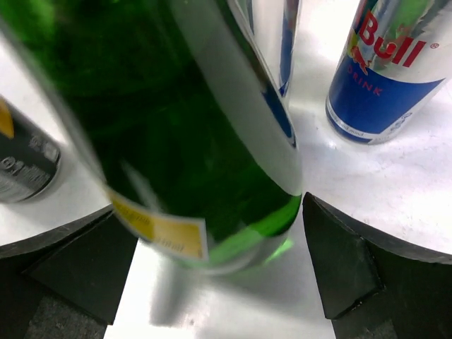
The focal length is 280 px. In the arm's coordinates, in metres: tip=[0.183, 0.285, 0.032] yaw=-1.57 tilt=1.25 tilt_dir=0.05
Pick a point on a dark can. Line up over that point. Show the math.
Dark can: pixel (30, 155)
Where the gripper would land: (229, 213)
Gap right in the picture ≈ -0.118 m
Gap up in the picture ≈ 0.031 m
Picture right, in the arm's axes = (cos(yaw), sin(yaw)) = (cos(-1.57), sin(-1.57)) = (0.001, -1.000)
Picture up, in the arm's axes = (-sin(yaw), cos(yaw)) = (1.000, 0.001)
Move = gap right × picture right + gap up × picture up = -0.118 × (0.001, -1.000) + 0.031 × (1.000, 0.001) = (0.031, 0.118) m
Target = tip + move = (0.183, 0.285) + (0.031, 0.118) = (0.214, 0.403) m
Distance to move = √(0.031² + 0.118²) = 0.122 m
Lined up before moving (within 0.02 m)? 0.122 ≥ 0.02, so no
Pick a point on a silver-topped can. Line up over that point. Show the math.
Silver-topped can: pixel (396, 61)
Where the gripper would land: (229, 213)
Gap right in the picture ≈ 0.080 m
Gap up in the picture ≈ 0.046 m
Picture right, in the arm's axes = (cos(yaw), sin(yaw)) = (cos(-1.57), sin(-1.57)) = (0.001, -1.000)
Picture up, in the arm's axes = (-sin(yaw), cos(yaw)) = (1.000, 0.001)
Move = gap right × picture right + gap up × picture up = 0.080 × (0.001, -1.000) + 0.046 × (1.000, 0.001) = (0.046, -0.080) m
Target = tip + move = (0.183, 0.285) + (0.046, -0.080) = (0.229, 0.205) m
Distance to move = √(0.046² + (-0.080)²) = 0.092 m
Lined up before moving (within 0.02 m)? 0.092 ≥ 0.02, so no
